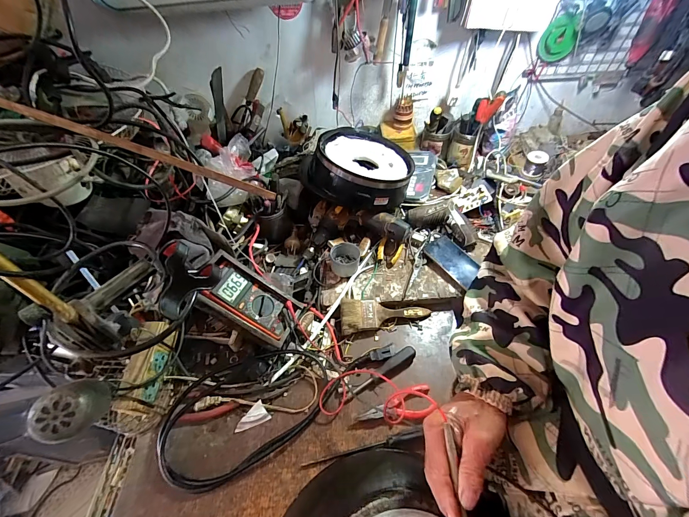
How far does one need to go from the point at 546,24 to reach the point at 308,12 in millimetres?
610

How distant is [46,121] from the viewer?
464mm

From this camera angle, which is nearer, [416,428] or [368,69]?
[416,428]

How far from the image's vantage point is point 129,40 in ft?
2.43

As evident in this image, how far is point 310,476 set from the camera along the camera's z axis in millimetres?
497

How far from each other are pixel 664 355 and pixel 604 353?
0.04m

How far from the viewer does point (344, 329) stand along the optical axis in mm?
631

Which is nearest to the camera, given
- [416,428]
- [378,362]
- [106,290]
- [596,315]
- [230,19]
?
[596,315]

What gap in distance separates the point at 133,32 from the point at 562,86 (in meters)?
1.17

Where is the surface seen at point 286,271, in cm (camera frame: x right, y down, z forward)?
(-13.8, 3.2, 74.3)

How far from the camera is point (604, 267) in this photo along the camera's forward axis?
9.77 inches

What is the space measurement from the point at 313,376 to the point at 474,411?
32.9 centimetres

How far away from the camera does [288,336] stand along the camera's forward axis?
62.4 centimetres

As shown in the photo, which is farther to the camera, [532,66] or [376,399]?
[532,66]

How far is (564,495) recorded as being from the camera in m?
0.31

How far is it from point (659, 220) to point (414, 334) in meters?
0.48

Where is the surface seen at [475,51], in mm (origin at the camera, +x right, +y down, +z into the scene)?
(345, -544, 822)

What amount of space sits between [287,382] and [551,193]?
51.2 cm

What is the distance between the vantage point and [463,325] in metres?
0.42

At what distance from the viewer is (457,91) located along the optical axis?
90.1 cm

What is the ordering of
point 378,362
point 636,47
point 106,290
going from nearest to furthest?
1. point 106,290
2. point 378,362
3. point 636,47

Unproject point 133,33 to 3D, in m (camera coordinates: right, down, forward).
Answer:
(-0.488, -0.521, 0.724)

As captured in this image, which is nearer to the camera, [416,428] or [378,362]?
[416,428]
